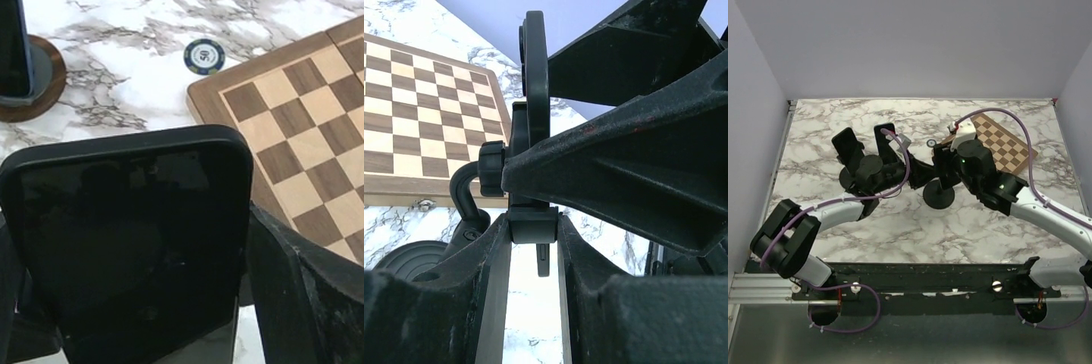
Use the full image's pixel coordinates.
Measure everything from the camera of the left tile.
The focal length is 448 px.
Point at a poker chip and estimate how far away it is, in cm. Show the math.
Location: (206, 56)
Edges: (183, 57), (224, 57)
Size in the image = 224 − 183 = 41 px
Physical size ≈ 4.0 cm
Depth = focal length × physical size ÷ size in the image = 448 × 4.0 ÷ 41 = 43.7 cm
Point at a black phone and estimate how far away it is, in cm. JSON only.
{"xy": [130, 247], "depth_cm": 13.7}
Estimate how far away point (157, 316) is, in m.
0.16
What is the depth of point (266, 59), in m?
0.41
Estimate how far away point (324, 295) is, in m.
0.08
